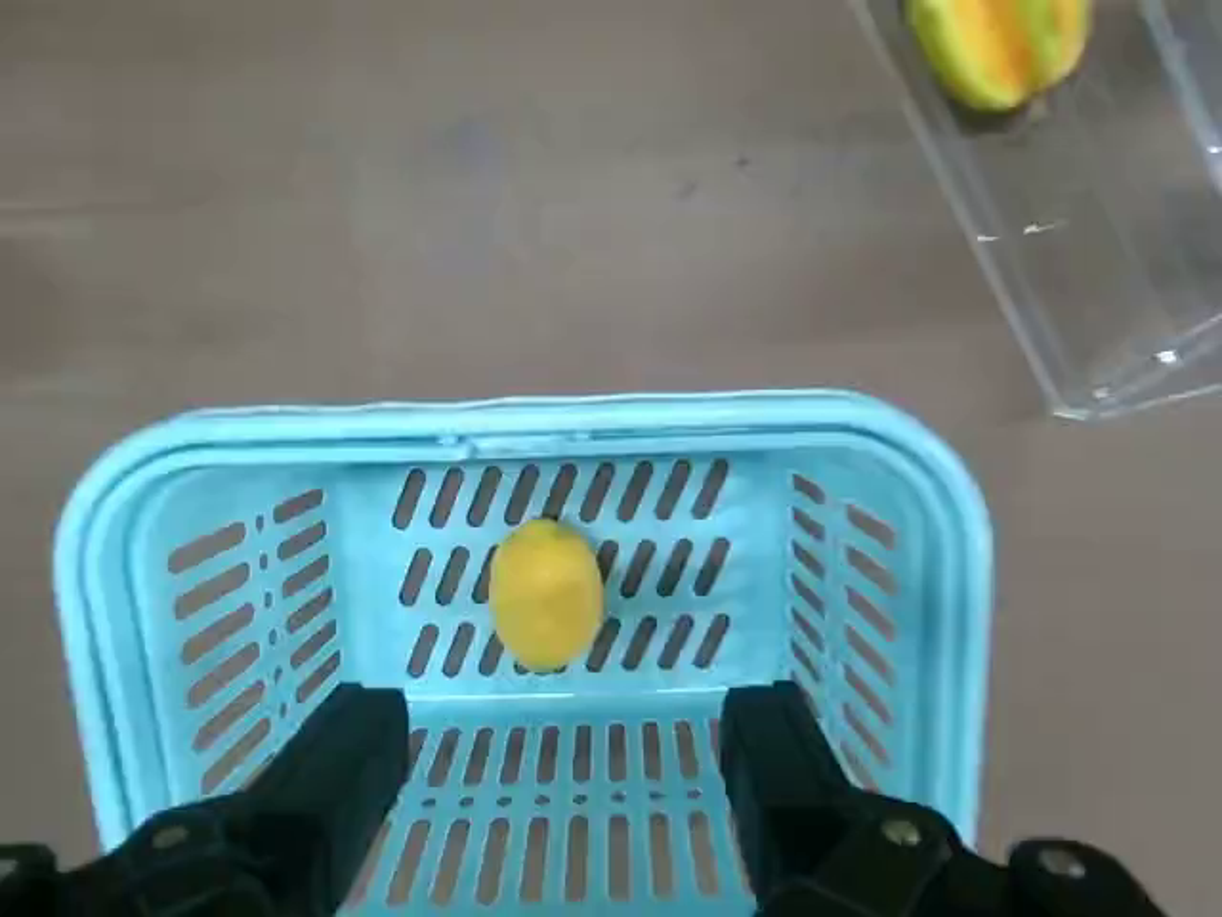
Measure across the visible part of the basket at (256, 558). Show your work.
Physical size ≈ 32.0 cm
Edges: (71, 670), (986, 648)
Size in pixels = √((986 − 71)² + (670 − 648)²) = 915 px
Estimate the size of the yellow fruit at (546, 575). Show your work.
Physical size ≈ 8.0 cm
Edges: (546, 520), (546, 669)
Size in pixels = 669 − 520 = 149 px
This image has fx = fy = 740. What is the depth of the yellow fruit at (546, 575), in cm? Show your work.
Depth = focal length × physical size ÷ size in pixels = 740 × 8.0 ÷ 149 = 39.7 cm
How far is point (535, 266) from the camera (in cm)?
40.8
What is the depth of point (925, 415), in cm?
42.2
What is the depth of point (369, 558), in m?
0.433
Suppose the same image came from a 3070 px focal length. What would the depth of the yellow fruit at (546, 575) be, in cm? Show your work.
Depth = focal length × physical size ÷ size in pixels = 3070 × 8.0 ÷ 149 = 164.8 cm
